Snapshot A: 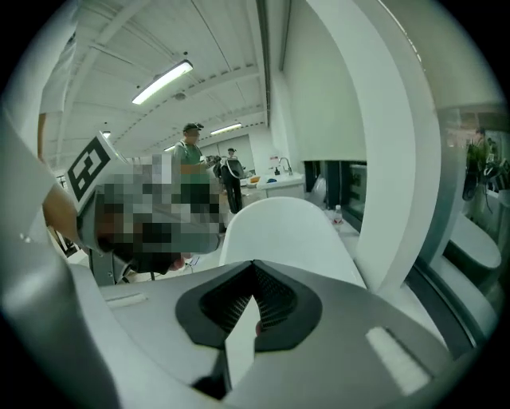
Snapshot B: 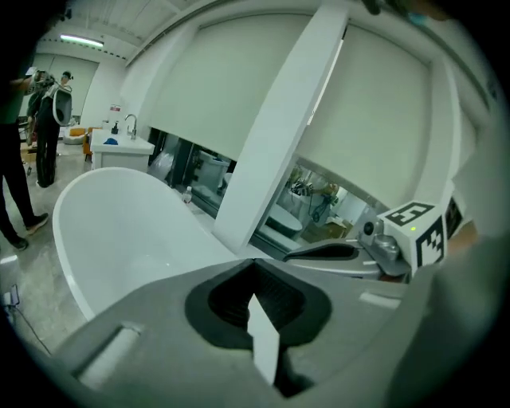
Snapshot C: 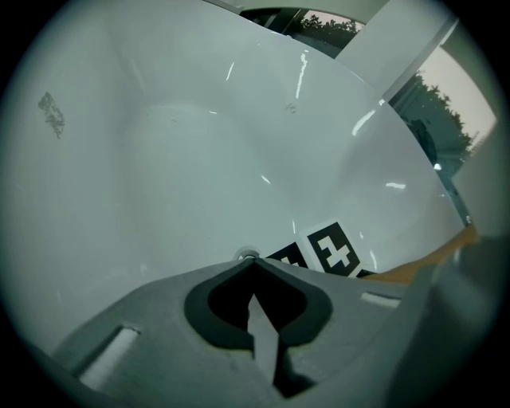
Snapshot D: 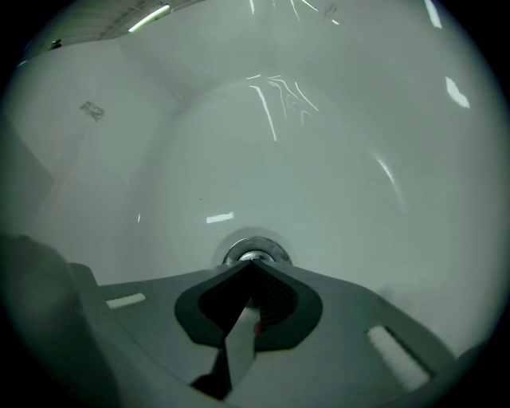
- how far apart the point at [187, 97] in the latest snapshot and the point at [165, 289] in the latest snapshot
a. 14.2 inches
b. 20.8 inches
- b. 20.8 inches
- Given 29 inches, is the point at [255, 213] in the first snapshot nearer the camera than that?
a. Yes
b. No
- b. No
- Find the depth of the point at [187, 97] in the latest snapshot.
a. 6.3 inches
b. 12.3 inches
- b. 12.3 inches
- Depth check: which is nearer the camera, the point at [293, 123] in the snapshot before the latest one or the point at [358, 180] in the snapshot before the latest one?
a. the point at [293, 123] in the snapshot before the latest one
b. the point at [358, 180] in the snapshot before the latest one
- b. the point at [358, 180] in the snapshot before the latest one
